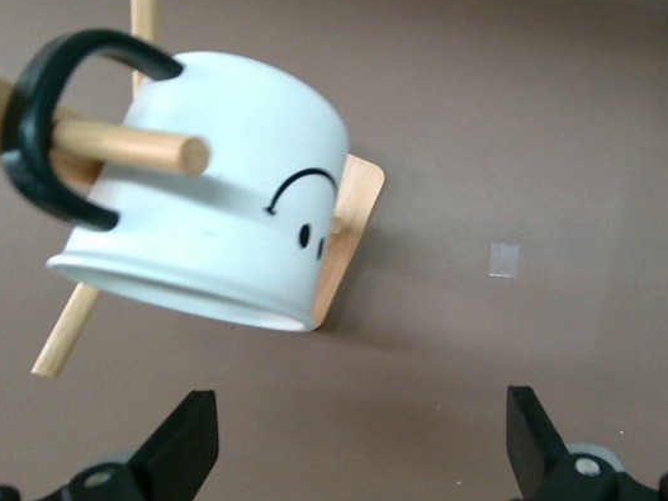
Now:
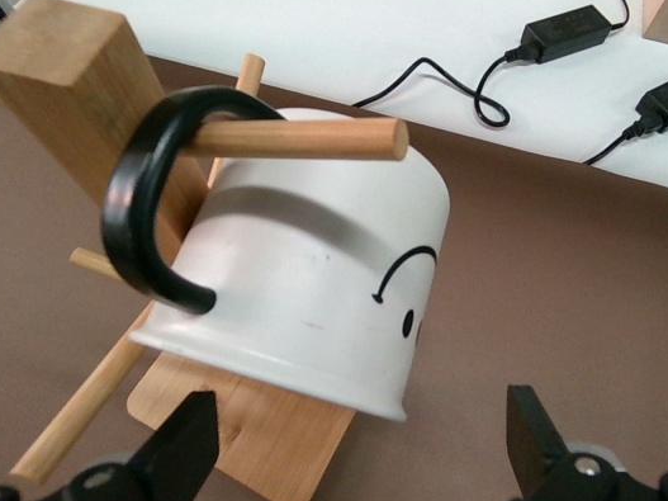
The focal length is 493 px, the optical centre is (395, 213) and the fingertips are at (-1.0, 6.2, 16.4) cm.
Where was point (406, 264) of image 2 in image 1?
[296, 184]
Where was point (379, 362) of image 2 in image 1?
[279, 269]
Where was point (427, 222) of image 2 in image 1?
[314, 147]
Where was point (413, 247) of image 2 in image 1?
[301, 170]
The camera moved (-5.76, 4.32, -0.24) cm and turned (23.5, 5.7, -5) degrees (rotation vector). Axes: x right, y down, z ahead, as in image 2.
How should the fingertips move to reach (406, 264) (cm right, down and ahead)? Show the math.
Same point in image 1: (296, 184)
Lens distortion: small
With the camera's turn undone = (296, 184) rotated by (-23.5, -5.7, 5) degrees = (229, 384)
Parallax in x = 229 − 406 = -177 px
Pixels from centre = 229 − 395 = -166 px
Depth = (focal length × move right − pixels from centre × move ahead) ÷ parallax = (493 × (-5.76) − (-166) × (-0.24)) ÷ (-177) = (-2839.68 − 39.84) ÷ (-177) = -2879.52 ÷ (-177) = 16.3 cm
Right of the camera = (x − centre x) × depth ÷ focal length = (406 − 395) × 16.3 ÷ 493 = 0.4 cm
Down from the camera = (y − centre y) × depth ÷ focal length = (264 − 213) × 16.3 ÷ 493 = 1.7 cm
Offset = (right, down, depth) − fingertips = (0.4, 1.7, 16.3) − (-1.0, 6.2, 16.4) = (1.4, -4.5, -0.1) cm
Between the fingers? no
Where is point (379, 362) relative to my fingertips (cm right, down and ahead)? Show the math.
Same point in image 1: (279, 269)
Lens distortion: small
With the camera's turn undone = (279, 269) rotated by (-23.5, -5.7, 5) degrees = (189, 488)
Parallax in x = 189 − 379 = -190 px
Pixels from centre = 189 − 395 = -206 px
Depth = (focal length × move right − pixels from centre × move ahead) ÷ parallax = (493 × (-5.76) − (-206) × (-0.24)) ÷ (-190) = (-2839.68 − 49.44) ÷ (-190) = -2889.12 ÷ (-190) = 15.2 cm
Right of the camera = (x − centre x) × depth ÷ focal length = (379 − 395) × 15.2 ÷ 493 = -0.5 cm
Down from the camera = (y − centre y) × depth ÷ focal length = (362 − 213) × 15.2 ÷ 493 = 4.6 cm
Offset = (right, down, depth) − fingertips = (-0.5, 4.6, 15.2) − (-1.0, 6.2, 16.4) = (0.5, -1.6, -1.2) cm
Between the fingers? maybe
